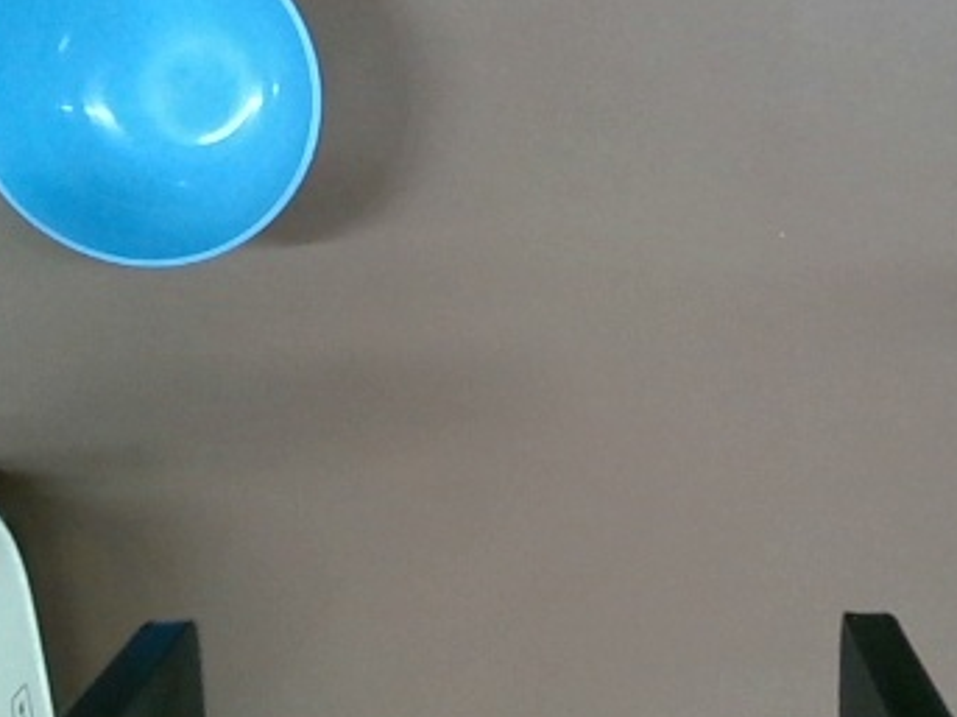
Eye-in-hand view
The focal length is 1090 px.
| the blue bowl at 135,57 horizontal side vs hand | Left. |
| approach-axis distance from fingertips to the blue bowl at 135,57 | 294 millimeters. |
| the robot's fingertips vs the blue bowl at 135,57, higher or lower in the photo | Lower. |
